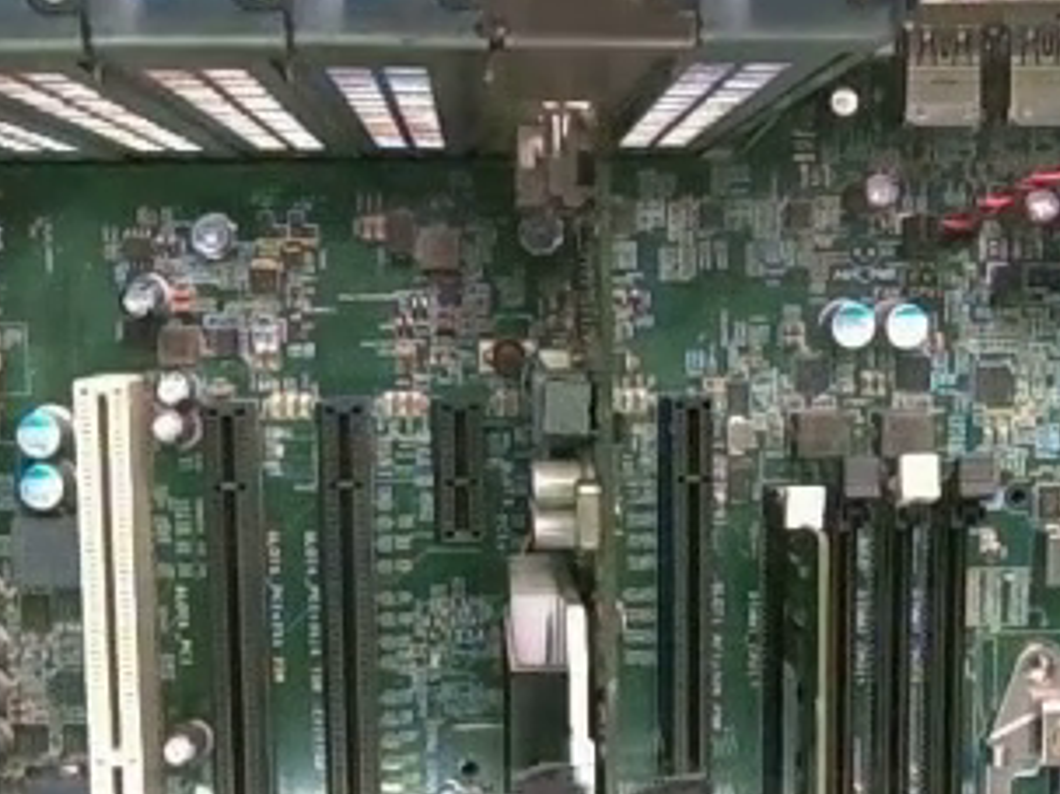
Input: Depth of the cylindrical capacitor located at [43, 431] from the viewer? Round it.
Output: 24 centimetres.
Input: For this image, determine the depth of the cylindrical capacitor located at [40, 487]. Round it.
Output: 24 centimetres.
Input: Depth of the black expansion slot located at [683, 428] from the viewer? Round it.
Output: 25 centimetres.
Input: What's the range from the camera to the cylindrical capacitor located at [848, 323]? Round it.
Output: 24 centimetres.
